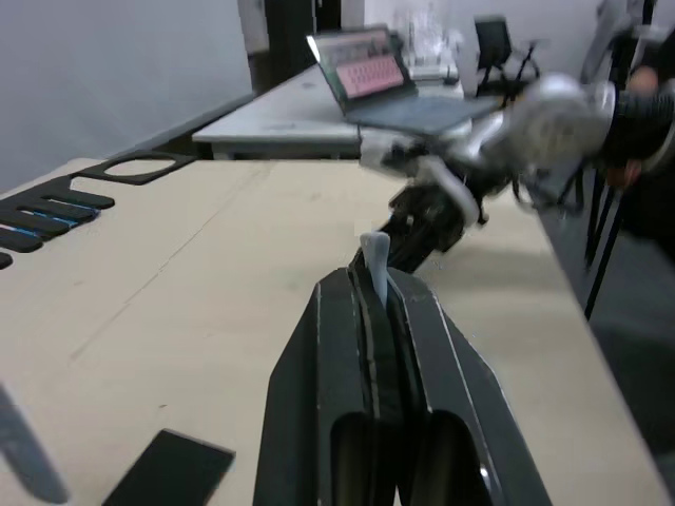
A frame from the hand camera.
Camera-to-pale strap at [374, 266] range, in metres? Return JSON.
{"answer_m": 0.081}
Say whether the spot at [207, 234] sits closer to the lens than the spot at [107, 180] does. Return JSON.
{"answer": true}
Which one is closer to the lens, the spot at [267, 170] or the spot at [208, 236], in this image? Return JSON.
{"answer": "spot at [208, 236]"}
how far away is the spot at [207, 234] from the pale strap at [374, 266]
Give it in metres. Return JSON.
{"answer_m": 0.450}
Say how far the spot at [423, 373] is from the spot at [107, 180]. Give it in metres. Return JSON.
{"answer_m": 0.762}
